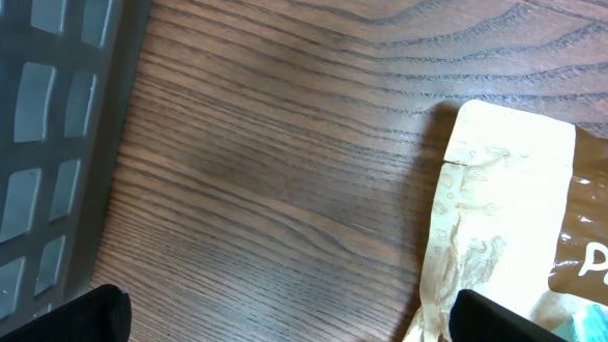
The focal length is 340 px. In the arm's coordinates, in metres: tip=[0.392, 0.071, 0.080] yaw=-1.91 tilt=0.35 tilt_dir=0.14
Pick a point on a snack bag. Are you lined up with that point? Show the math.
Snack bag: pixel (522, 244)
Going straight down, the gripper lands at: (310, 227)
Error right in the image ≈ 0.081 m
Error up in the image ≈ 0.010 m (measured parallel to the ground, though from here the point appears below the landing spot)
Image right, in the arm's axes = (cos(yaw), sin(yaw)) = (cos(-1.91), sin(-1.91)) = (-0.333, -0.943)
Image up, in the arm's axes = (-sin(yaw), cos(yaw)) = (0.943, -0.333)
Move = error right * image right + error up * image up = 0.081 * (-0.333, -0.943) + 0.010 * (0.943, -0.333) = (-0.018, -0.080) m
Goal = tip + move = (0.392, 0.071) + (-0.018, -0.080) = (0.374, -0.009) m
Distance to move = sqrt((-0.018)^2 + (-0.080)^2) = 0.082 m
Lined up (within 0.02 m)? 0.082 >= 0.02, so no
